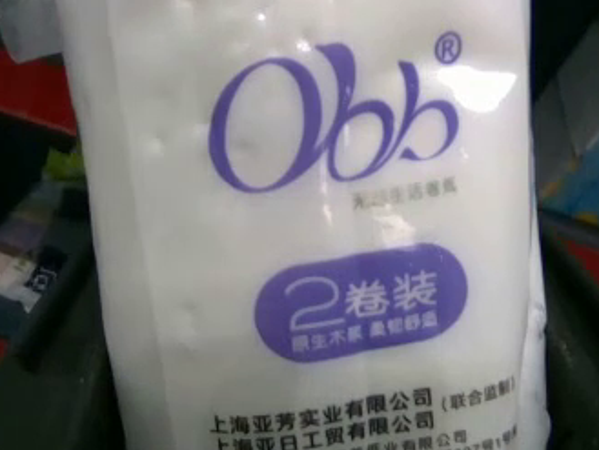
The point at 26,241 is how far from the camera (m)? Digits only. 0.728
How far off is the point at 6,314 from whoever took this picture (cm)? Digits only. 69.4
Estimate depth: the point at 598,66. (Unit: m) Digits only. 0.403
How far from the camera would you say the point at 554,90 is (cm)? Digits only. 45.2
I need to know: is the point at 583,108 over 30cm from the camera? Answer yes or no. Yes.
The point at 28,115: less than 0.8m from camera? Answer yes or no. Yes.
